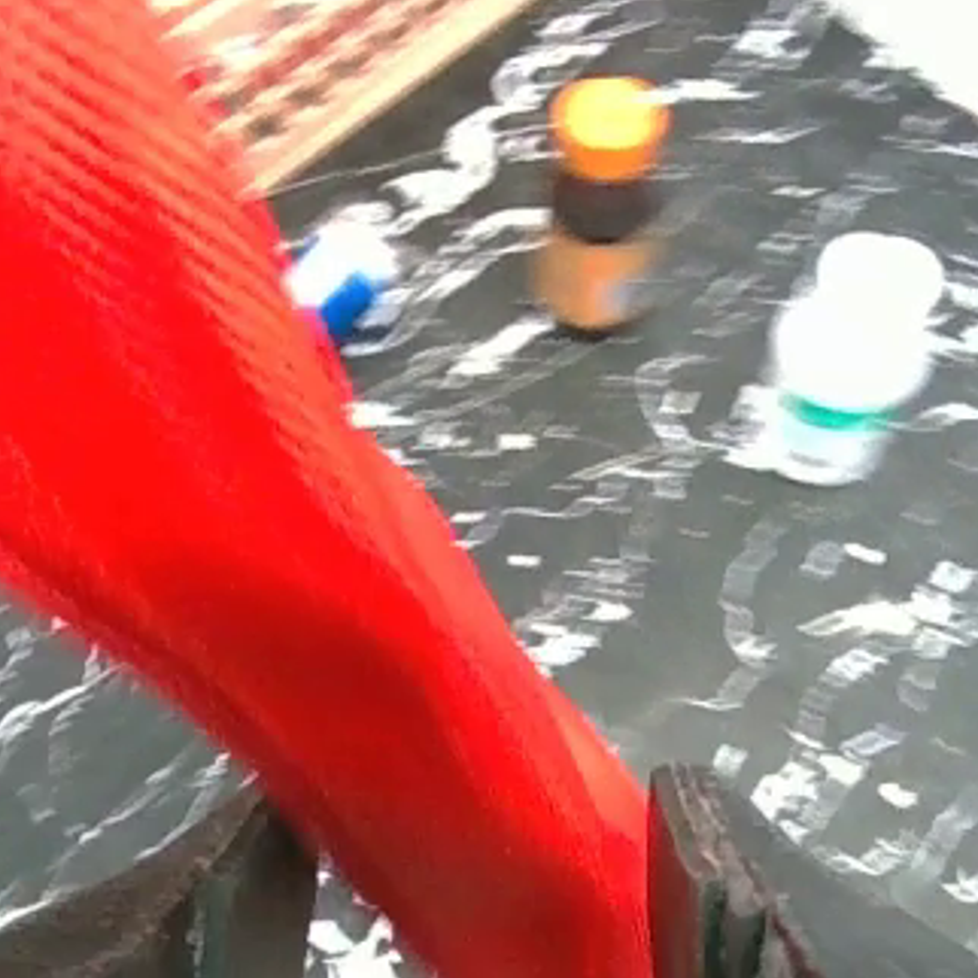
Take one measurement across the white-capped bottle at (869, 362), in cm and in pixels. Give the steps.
Actual span ≈ 5.1 cm
Opposite edges: (773, 348), (926, 371)
Span in the image = √((926 - 773)² + (371 - 348)²) = 155 px
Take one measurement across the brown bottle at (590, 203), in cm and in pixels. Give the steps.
Actual span ≈ 3.7 cm
Opposite edges: (549, 199), (658, 210)
Span in the image = √((658 - 549)² + (210 - 199)²) = 110 px
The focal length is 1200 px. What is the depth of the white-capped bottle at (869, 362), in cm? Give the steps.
Distance = focal length × actual span / span in the image = 1200 × 5.1 / 155 = 39.5 cm
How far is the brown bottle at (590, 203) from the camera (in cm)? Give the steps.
Distance = focal length × actual span / span in the image = 1200 × 3.7 / 110 = 40.4 cm
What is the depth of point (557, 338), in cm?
46.7
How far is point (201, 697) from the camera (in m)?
0.10
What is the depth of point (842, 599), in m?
0.43
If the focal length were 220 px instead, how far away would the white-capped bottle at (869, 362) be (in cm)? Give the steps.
Distance = focal length × actual span / span in the image = 220 × 5.1 / 155 = 7.2 cm
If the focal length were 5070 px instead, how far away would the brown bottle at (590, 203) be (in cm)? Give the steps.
Distance = focal length × actual span / span in the image = 5070 × 3.7 / 110 = 170.5 cm
